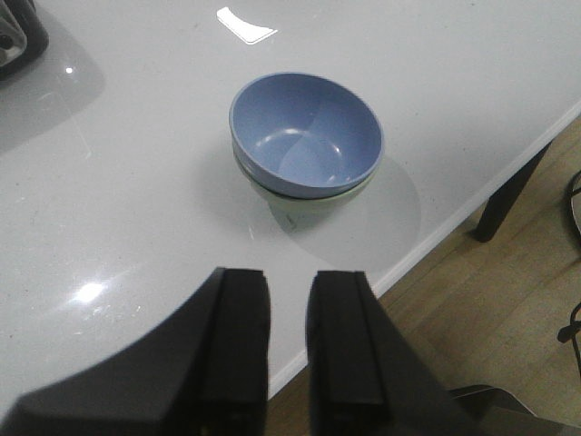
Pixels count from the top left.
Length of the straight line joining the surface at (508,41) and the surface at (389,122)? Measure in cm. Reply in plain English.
Roughly 20.2 cm in a straight line.
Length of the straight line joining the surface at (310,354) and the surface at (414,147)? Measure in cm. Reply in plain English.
Roughly 38.9 cm in a straight line.
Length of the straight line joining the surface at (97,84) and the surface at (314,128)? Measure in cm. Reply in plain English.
Roughly 26.8 cm in a straight line.
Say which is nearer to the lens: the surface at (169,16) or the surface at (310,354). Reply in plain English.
The closer one is the surface at (310,354).
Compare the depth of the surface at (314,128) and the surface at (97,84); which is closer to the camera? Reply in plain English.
The surface at (314,128).
